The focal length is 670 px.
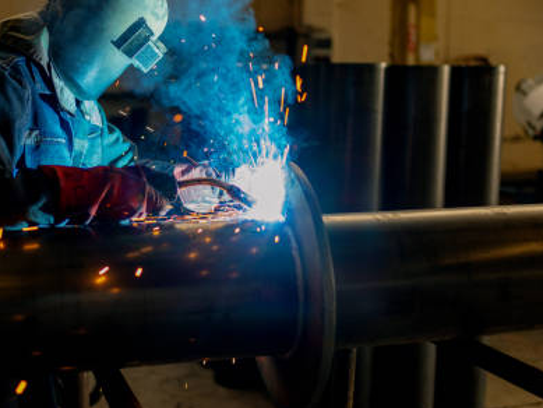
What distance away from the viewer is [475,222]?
55.6 inches

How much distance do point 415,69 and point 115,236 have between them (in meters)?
2.15

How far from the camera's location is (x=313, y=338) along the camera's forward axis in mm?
1164

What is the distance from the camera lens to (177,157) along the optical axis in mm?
4115

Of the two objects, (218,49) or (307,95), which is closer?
(307,95)

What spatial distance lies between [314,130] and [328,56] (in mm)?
3324

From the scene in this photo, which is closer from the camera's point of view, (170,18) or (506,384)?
(506,384)

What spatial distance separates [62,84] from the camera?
1.89 metres

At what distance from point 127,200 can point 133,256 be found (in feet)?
0.82

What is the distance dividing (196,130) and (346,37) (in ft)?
9.76

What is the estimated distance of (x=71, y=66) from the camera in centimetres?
186

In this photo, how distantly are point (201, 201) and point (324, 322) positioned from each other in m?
1.10

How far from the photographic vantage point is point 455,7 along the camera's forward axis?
689 centimetres

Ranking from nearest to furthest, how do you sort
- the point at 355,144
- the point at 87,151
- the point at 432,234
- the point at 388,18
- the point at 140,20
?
the point at 432,234
the point at 140,20
the point at 87,151
the point at 355,144
the point at 388,18

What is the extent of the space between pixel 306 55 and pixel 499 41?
237 cm

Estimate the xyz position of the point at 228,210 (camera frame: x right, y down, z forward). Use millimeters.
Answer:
(-135, 20, 2070)

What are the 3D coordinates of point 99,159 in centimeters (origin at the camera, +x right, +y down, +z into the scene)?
(-61, -16, 232)

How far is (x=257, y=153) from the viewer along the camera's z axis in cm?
255

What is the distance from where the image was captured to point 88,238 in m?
1.21

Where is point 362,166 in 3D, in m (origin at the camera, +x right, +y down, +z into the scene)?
(0.41, -0.17, 3.06)

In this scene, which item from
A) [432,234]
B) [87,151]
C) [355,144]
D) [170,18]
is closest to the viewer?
[432,234]

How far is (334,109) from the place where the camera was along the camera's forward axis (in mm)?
3020

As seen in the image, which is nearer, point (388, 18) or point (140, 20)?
point (140, 20)
